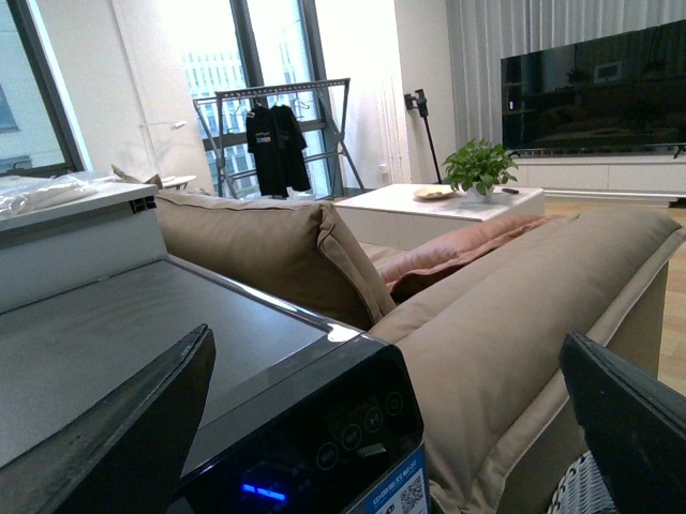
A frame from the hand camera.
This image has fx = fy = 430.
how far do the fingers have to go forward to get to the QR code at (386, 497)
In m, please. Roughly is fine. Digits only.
0.12
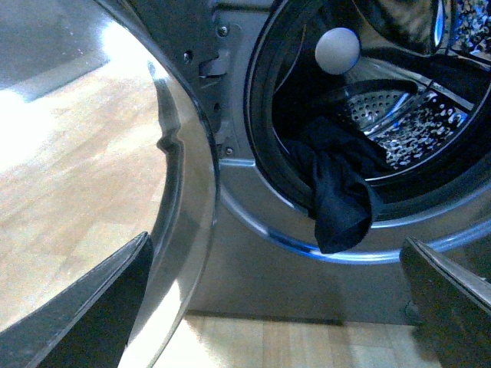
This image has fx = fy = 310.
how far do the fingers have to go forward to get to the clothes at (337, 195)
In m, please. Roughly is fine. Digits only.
0.30
